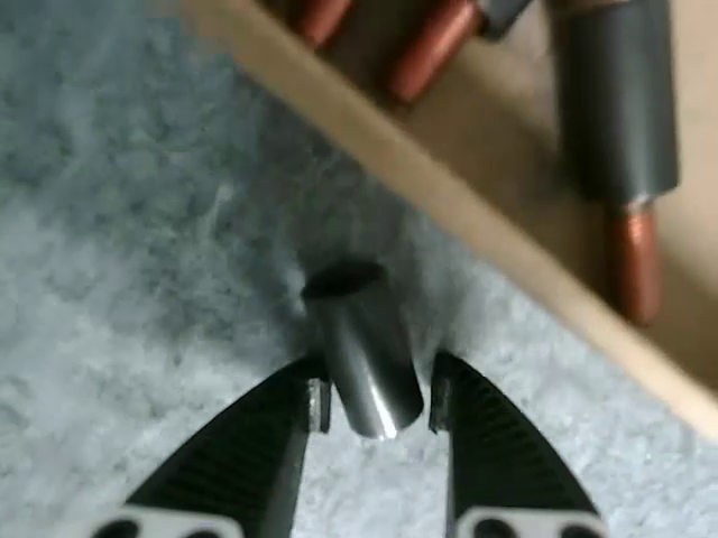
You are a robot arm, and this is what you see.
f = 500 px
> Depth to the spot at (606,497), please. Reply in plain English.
Around 0.150 m.
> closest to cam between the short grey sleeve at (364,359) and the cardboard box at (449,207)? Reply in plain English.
The cardboard box is closest.
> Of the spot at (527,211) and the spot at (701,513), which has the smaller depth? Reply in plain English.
Closer: the spot at (527,211)
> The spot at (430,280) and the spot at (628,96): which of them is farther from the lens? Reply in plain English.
The spot at (430,280), it's more distant.
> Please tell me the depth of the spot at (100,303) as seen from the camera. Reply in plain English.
0.117 m or so.
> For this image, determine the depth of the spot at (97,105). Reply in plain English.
Close to 0.105 m.
